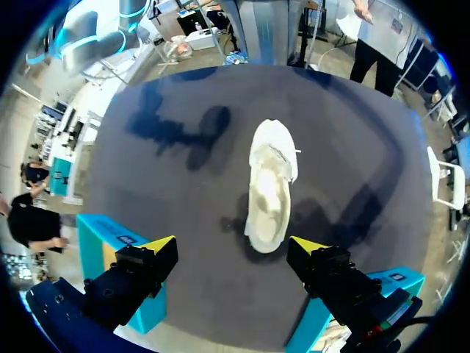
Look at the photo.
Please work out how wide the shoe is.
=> Around 6.9 centimeters, I'd say.
